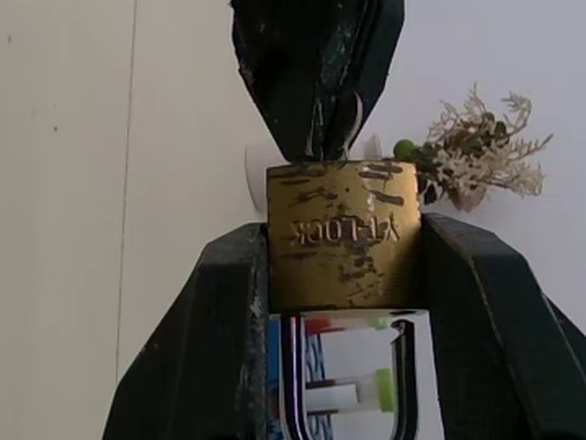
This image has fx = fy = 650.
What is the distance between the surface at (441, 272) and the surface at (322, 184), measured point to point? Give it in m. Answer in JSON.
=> {"value_m": 0.02}
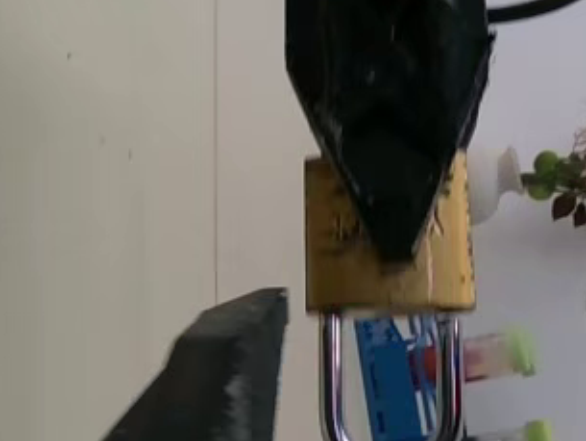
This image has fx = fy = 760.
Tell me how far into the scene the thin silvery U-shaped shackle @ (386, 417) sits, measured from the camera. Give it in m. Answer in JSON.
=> {"value_m": 0.54}
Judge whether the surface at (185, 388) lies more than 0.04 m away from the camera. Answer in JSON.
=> {"value": true}
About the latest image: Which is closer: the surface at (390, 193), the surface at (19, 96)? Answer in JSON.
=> {"value": "surface at (390, 193)"}
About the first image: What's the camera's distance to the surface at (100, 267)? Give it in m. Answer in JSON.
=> {"value_m": 0.33}
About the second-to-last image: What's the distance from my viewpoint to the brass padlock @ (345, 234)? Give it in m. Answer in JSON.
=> {"value_m": 0.10}
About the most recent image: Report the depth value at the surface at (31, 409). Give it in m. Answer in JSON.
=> {"value_m": 0.24}
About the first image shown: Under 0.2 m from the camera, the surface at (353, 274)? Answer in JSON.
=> {"value": true}
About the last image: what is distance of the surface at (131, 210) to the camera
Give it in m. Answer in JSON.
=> {"value_m": 0.31}
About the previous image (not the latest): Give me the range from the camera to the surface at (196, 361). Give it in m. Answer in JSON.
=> {"value_m": 0.07}
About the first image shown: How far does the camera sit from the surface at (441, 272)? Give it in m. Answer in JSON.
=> {"value_m": 0.09}
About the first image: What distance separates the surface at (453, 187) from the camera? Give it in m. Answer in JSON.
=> {"value_m": 0.67}
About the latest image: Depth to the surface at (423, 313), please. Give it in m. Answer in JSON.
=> {"value_m": 0.11}
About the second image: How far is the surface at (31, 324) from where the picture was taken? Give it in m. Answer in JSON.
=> {"value_m": 0.25}
